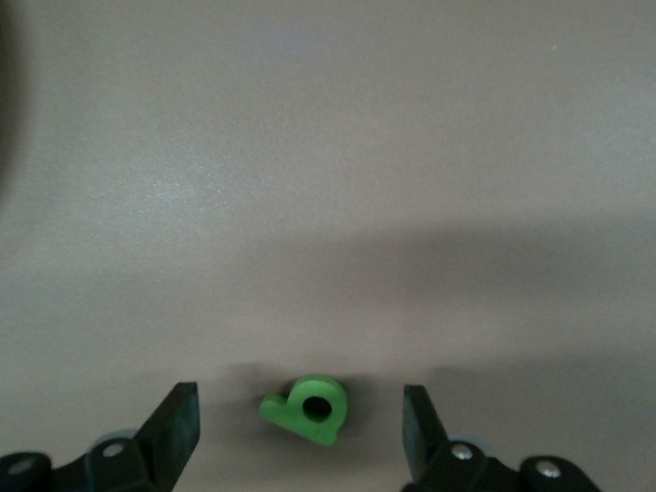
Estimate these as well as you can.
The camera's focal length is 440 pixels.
nearer the camera? the spot at pixel (x=43, y=364) or the spot at pixel (x=22, y=490)
a: the spot at pixel (x=43, y=364) b: the spot at pixel (x=22, y=490)
Answer: b
What's the distance to the spot at pixel (x=54, y=449) from the camera position?
a: 49.2 centimeters b: 30.4 centimeters c: 18.7 centimeters d: 11.6 centimeters
Answer: c
From the camera, how far is the spot at pixel (x=352, y=241)?
a: 10.8 centimeters b: 27.6 centimeters c: 17.3 centimeters
Answer: c
